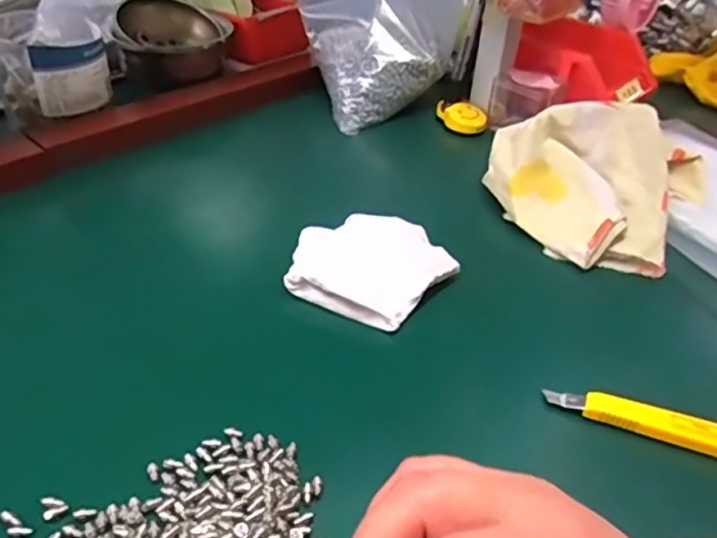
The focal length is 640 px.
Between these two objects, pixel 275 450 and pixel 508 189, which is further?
pixel 508 189

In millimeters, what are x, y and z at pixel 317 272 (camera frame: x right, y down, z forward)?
(-27, 2, 429)

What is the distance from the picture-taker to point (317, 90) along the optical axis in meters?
0.69

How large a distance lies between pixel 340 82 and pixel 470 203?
7.38 inches

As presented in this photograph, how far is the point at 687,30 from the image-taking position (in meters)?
0.82

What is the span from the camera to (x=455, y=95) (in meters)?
0.71

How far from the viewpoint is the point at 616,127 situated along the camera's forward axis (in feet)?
1.74

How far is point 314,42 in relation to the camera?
0.69 meters

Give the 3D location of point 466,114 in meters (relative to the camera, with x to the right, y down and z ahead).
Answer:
(0.111, -0.159, 0.654)

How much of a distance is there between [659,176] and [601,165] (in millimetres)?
49

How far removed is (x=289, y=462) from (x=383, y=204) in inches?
15.81

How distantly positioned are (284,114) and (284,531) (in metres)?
0.49

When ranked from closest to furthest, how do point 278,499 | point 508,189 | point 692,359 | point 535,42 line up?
point 278,499, point 692,359, point 508,189, point 535,42

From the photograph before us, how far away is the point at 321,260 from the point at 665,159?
31.0 centimetres

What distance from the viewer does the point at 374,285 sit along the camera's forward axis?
42.8cm

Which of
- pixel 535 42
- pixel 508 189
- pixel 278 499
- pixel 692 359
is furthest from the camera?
pixel 535 42

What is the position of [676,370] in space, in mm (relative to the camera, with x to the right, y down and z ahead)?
(225, 72, 449)

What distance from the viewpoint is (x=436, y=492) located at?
199 millimetres

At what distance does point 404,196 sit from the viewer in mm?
681

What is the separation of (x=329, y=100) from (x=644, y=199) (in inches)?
13.49

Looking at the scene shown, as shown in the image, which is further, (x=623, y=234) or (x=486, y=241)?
(x=486, y=241)

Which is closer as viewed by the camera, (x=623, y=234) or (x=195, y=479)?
(x=195, y=479)

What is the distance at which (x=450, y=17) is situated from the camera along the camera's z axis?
630 millimetres
